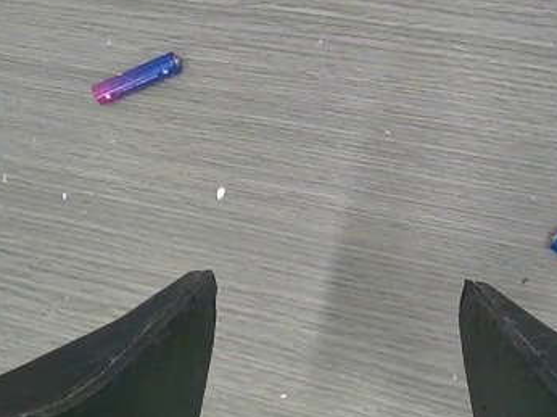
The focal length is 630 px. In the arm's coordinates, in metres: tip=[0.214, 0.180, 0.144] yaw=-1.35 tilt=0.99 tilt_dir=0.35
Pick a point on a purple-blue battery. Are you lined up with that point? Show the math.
Purple-blue battery: pixel (113, 89)
Going straight down, the gripper lands at: (398, 290)
Gap right in the picture ≈ -0.132 m
Gap up in the picture ≈ 0.093 m
Picture right, in the arm's axes = (cos(yaw), sin(yaw)) = (cos(-1.35), sin(-1.35)) = (0.219, -0.976)
Picture up, in the arm's axes = (-sin(yaw), cos(yaw)) = (0.976, 0.219)
Move = gap right × picture right + gap up × picture up = -0.132 × (0.219, -0.976) + 0.093 × (0.976, 0.219) = (0.062, 0.149) m
New position = tip + move = (0.214, 0.180) + (0.062, 0.149) = (0.276, 0.329) m
Distance to move = √(0.062² + 0.149²) = 0.161 m
Lined up (within 0.02 m)? 0.161 ≥ 0.02, so no
